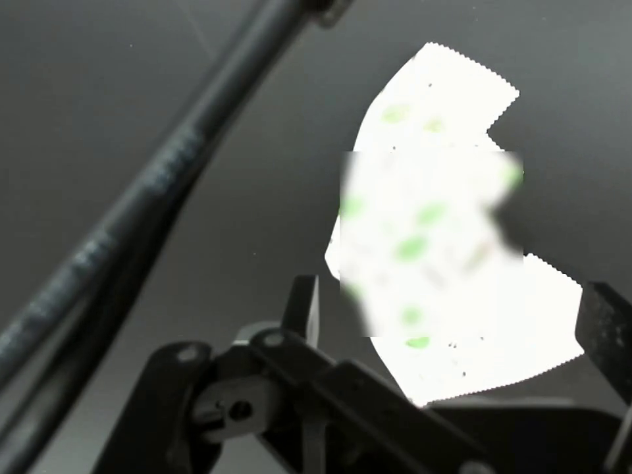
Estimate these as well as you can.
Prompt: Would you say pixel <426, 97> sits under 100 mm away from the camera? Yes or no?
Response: no

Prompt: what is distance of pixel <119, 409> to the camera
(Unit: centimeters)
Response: Measured from the camera, pixel <119, 409> is 40.6 cm away.

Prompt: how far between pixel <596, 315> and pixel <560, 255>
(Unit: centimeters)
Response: The distance of pixel <596, 315> from pixel <560, 255> is about 16.9 cm.

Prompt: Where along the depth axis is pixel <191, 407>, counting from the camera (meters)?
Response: The distance between the lens and pixel <191, 407> is 0.095 m.

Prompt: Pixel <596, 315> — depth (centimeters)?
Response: Measured from the camera, pixel <596, 315> is 13.9 cm away.

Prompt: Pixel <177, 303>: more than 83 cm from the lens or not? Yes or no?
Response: no

